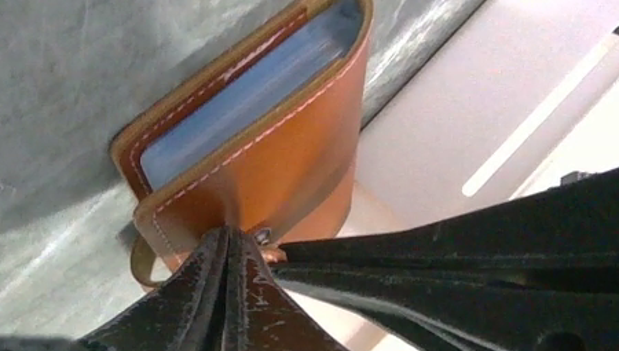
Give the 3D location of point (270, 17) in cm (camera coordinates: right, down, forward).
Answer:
(-0.9, -3.7, 13.8)

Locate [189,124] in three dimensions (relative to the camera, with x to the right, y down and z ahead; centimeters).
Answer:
(-2.7, -1.1, 13.3)

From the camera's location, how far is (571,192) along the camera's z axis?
13.1cm

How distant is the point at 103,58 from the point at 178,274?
0.042 metres

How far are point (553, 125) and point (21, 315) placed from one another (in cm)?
18.5

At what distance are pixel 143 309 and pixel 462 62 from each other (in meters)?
0.182

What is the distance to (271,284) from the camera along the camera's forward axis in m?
0.104

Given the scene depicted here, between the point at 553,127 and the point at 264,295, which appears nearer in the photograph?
the point at 264,295

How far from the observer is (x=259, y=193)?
14.7cm

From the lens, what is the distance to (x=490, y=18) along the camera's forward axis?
0.789 feet

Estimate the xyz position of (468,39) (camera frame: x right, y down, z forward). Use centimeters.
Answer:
(6.2, -5.4, 24.1)

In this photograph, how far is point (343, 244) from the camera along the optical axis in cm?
16.0

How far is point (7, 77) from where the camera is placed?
9.3cm

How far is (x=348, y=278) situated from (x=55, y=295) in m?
0.077

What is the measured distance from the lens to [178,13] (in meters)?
0.113

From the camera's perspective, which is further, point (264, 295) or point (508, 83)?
point (508, 83)

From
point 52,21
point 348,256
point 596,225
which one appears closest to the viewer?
point 52,21

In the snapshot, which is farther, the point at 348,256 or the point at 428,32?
the point at 428,32

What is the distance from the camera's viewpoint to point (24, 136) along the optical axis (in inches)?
4.11

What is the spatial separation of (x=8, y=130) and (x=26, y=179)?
0.015 m

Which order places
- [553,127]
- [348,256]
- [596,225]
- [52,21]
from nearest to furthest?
[52,21], [596,225], [348,256], [553,127]

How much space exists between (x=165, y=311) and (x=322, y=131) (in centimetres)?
7.3

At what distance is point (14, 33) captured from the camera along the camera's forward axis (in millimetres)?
88
